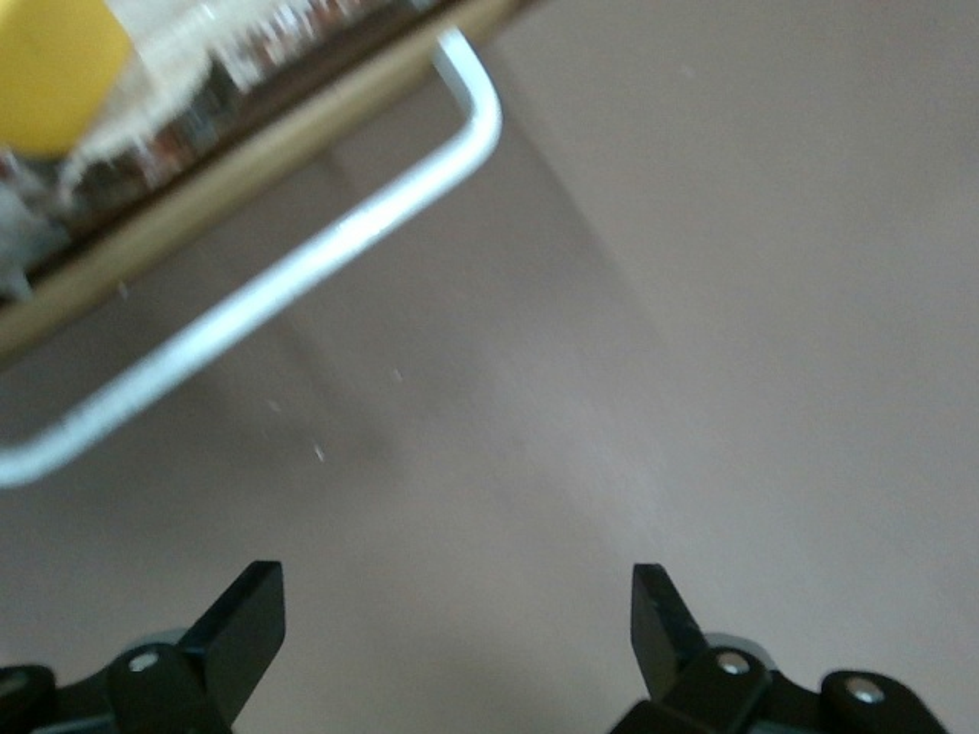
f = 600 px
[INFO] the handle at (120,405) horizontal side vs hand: Left.
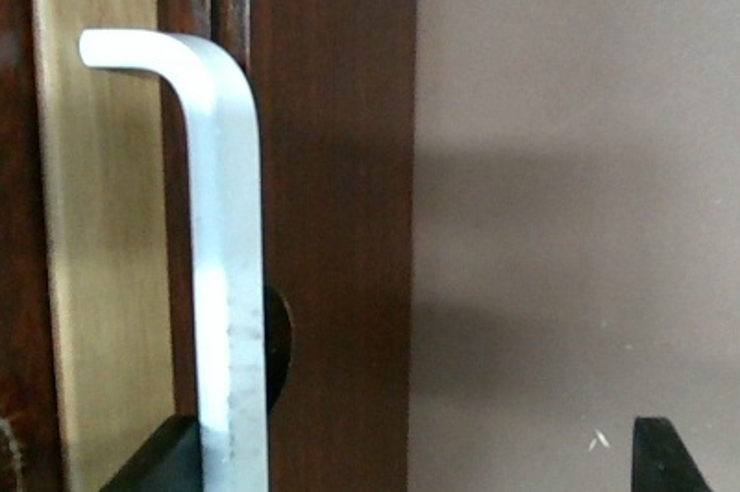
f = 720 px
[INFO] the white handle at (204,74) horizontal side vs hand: Left.
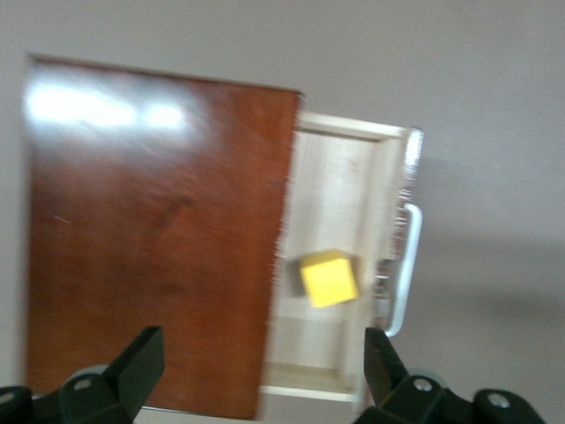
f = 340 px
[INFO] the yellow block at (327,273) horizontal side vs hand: Right.
